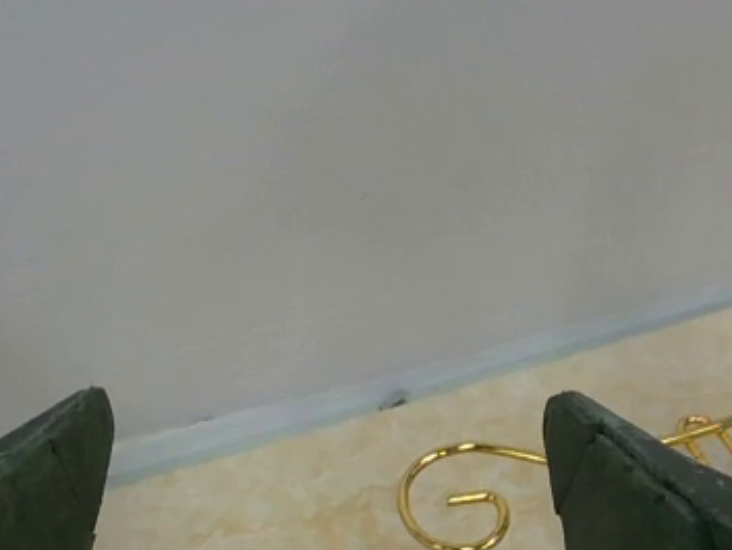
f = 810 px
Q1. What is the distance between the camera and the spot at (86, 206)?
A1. It's roughly 504 mm from the lens.

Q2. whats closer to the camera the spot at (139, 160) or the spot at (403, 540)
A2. The closer one is the spot at (139, 160).

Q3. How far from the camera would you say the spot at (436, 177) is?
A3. It's roughly 576 mm from the lens.

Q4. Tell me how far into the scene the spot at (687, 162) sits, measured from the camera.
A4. Around 638 mm.

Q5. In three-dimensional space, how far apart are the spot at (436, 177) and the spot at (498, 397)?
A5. Roughly 198 mm in a straight line.

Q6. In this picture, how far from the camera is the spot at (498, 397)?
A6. Roughly 663 mm.

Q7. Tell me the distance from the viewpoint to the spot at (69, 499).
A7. Looks like 123 mm.

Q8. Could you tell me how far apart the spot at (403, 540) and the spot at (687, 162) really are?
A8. Best guess: 358 mm.

